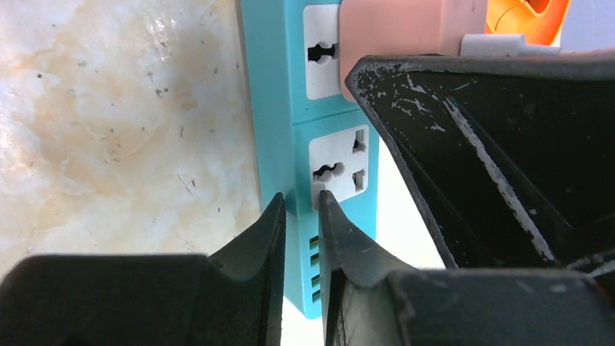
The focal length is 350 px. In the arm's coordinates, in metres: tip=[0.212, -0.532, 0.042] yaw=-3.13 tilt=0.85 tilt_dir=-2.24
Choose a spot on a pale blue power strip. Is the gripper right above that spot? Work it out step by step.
Pale blue power strip: pixel (294, 119)
Where the gripper would land: (304, 198)
Error right in the image: about -0.009 m
Error up in the image: about 0.035 m
Image right, in the arm's axes = (cos(yaw), sin(yaw)) = (cos(-3.13), sin(-3.13)) = (-1.000, -0.012)
Image up, in the arm's axes = (-sin(yaw), cos(yaw)) = (0.012, -1.000)
Move = error right * image right + error up * image up = -0.009 * (-1.000, -0.012) + 0.035 * (0.012, -1.000) = (0.009, -0.035) m
Goal = tip + move = (0.212, -0.532) + (0.009, -0.035) = (0.221, -0.567) m
Distance to move = sqrt(0.009^2 + (-0.035)^2) = 0.036 m
Lined up (within 0.02 m)? 0.036 >= 0.02, so no
